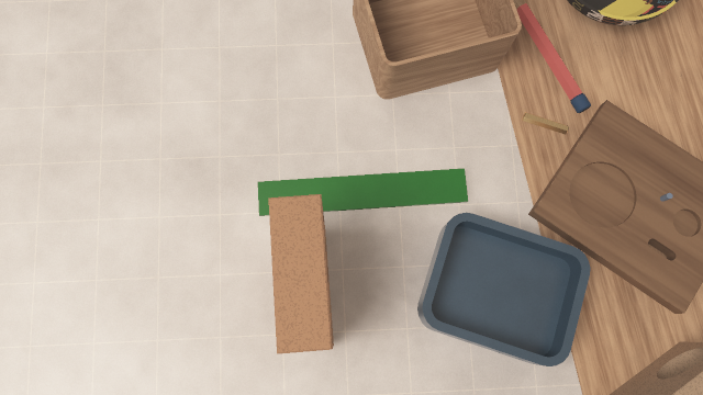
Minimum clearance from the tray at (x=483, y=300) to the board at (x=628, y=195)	0.3 inches
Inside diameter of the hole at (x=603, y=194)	1.8 inches
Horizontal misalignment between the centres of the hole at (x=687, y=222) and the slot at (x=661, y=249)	1.0 inches
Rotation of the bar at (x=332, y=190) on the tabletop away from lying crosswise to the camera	4°
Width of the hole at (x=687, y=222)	0.7 inches
